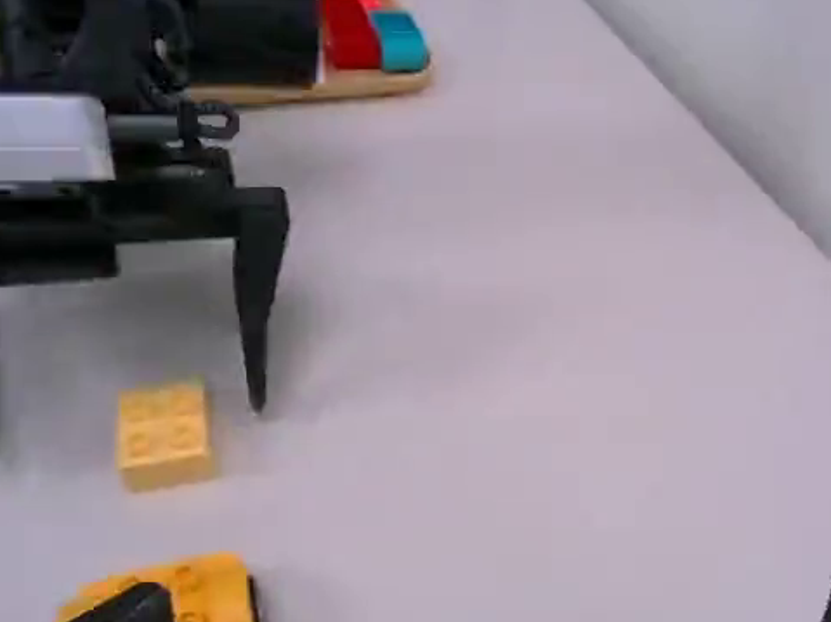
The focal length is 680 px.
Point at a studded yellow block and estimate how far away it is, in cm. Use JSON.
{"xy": [167, 451], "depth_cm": 25.5}
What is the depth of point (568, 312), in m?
0.362
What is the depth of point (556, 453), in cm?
30.4
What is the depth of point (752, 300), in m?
0.393
